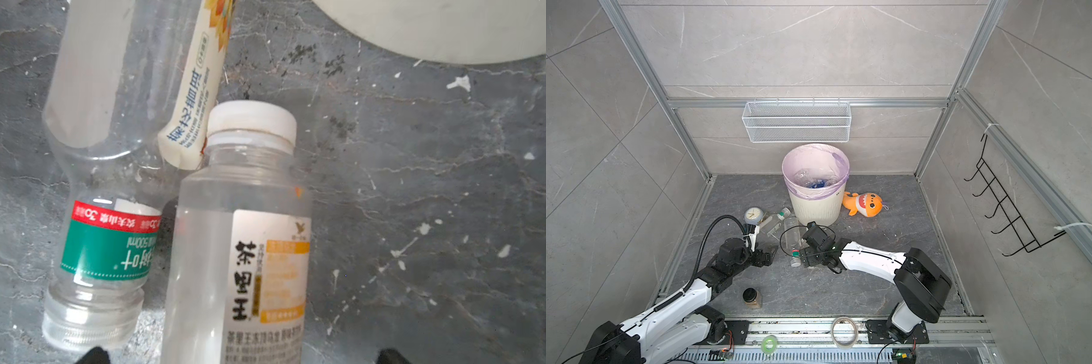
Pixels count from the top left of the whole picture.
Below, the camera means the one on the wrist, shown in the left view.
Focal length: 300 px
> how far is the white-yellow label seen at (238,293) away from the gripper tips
Close to 0.019 m.
